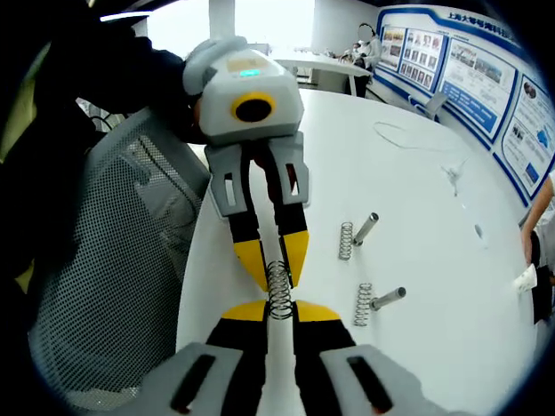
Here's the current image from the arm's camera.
Of pixel x=405, y=158 and pixel x=358, y=174, which is a longer way from the camera? Answer in JSON.
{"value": "pixel x=405, y=158"}
Pixel x=383, y=150 — depth? Measure in cm. Answer in JSON.
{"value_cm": 39.4}
how far away is pixel x=271, y=352 from the camera in this shot
Measure in cm. Answer in JSON.
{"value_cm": 15.4}
So how far away from us is pixel x=381, y=349 in this picture? Measure in cm. Answer in JSON.
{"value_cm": 14.7}
Is the camera closer to pixel x=232, y=131 than to pixel x=317, y=145? Answer in JSON.
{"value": true}
